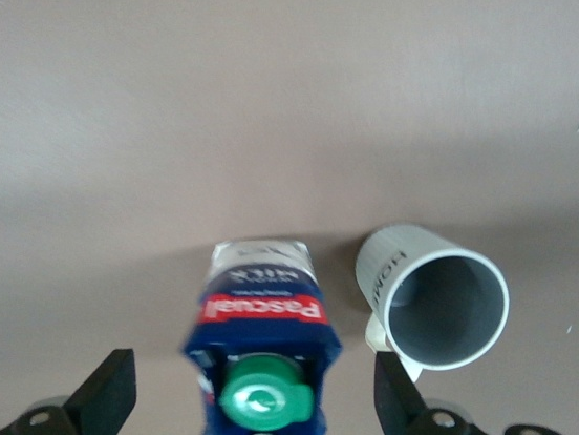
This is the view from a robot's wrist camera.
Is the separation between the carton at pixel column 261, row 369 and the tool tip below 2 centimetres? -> yes
